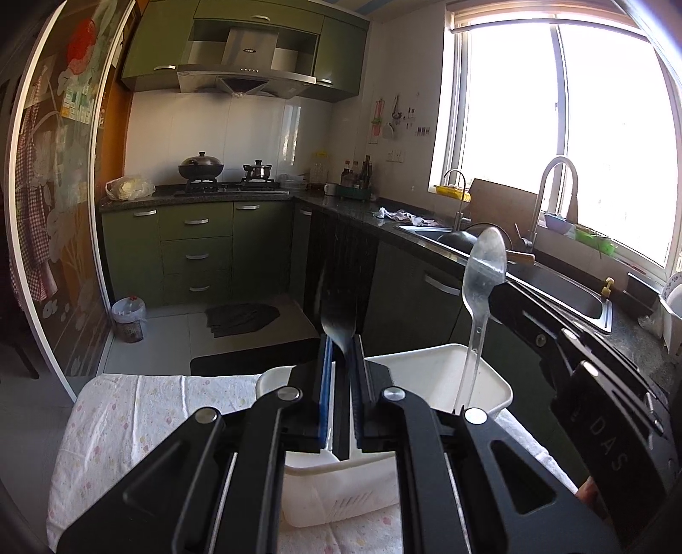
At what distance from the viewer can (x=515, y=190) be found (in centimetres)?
93.3

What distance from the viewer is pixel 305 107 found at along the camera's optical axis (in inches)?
73.76

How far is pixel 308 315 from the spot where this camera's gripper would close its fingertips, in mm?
1533

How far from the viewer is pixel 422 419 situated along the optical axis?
6.6cm

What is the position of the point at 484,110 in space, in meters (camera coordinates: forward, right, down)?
(1.061, 0.802, -0.934)

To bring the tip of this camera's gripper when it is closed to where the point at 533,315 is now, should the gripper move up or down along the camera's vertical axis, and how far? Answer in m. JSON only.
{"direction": "up", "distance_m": 0.019}

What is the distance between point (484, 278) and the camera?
126mm

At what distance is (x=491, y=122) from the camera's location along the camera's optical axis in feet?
3.443

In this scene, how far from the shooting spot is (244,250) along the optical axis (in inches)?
62.86

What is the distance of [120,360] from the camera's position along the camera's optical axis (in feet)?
3.385

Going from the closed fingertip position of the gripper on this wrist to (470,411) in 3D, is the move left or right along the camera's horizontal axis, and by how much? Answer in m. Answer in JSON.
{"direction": "right", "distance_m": 0.042}

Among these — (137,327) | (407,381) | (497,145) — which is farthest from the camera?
(137,327)

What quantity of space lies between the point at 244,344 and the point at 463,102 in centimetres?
191.1

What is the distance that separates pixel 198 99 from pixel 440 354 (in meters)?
2.198

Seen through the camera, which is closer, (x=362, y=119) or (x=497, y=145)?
(x=497, y=145)

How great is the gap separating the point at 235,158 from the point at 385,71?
131.7cm

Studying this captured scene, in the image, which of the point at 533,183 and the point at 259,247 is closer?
the point at 533,183

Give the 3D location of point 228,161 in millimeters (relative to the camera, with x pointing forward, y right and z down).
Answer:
(1762, -856, -915)

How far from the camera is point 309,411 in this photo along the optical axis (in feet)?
0.245

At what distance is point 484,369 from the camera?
0.149m

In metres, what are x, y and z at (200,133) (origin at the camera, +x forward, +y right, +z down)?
(1.557, -1.042, -1.099)

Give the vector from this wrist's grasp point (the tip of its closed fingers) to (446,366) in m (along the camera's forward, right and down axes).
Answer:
(0.034, 0.076, 0.026)

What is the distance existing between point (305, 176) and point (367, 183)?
680mm

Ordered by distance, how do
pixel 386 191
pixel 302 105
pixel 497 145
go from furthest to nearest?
pixel 302 105
pixel 386 191
pixel 497 145

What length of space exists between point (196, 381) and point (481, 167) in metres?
1.508

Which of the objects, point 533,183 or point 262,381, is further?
point 533,183

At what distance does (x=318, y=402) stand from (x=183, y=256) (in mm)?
1641
